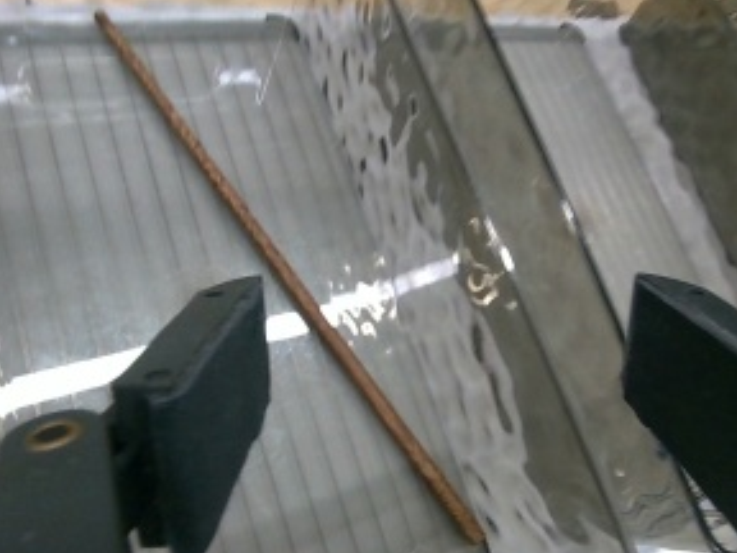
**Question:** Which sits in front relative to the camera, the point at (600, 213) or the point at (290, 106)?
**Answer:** Pretty sure it's the point at (290, 106).

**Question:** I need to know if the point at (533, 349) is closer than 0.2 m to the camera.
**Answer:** Yes.

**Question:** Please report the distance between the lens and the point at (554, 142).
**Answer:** 0.297 m.

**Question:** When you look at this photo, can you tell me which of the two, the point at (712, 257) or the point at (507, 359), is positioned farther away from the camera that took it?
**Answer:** The point at (712, 257) lies farther out.

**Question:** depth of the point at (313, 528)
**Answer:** Depth: 0.190 m.

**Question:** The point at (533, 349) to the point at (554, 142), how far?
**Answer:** I'd say 0.176 m.

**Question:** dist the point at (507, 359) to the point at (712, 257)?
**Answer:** Straight line: 0.192 m.

